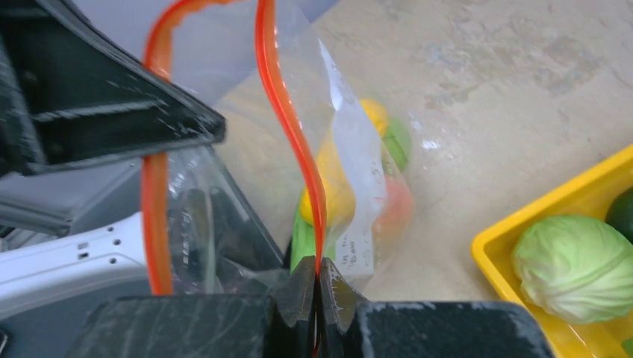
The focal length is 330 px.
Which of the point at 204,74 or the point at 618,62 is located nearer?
the point at 618,62

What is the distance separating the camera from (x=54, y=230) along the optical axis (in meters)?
0.570

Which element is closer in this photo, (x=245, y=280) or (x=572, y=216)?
(x=572, y=216)

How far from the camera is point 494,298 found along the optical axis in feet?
1.161

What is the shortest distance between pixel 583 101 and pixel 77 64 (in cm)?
50.6

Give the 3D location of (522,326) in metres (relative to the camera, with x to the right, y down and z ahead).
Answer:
(0.020, 0.014, 0.032)

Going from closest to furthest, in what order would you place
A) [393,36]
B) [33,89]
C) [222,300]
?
[222,300] < [33,89] < [393,36]

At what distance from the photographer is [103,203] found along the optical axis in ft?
1.912

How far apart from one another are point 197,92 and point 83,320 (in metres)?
0.410

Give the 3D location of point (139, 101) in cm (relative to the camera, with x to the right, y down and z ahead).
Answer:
(-8.7, -3.9, 15.3)

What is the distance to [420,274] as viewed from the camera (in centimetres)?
38.5

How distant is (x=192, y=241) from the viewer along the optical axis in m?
0.343

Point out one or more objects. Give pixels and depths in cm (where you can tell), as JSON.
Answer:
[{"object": "zipper", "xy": [287, 119]}, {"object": "green cabbage", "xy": [573, 263], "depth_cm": 27.2}]

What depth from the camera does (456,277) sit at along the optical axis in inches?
14.67

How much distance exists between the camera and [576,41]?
42.8 centimetres

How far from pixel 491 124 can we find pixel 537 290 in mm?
220

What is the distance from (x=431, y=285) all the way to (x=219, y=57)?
49.4 centimetres

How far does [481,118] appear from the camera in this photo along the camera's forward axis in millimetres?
431
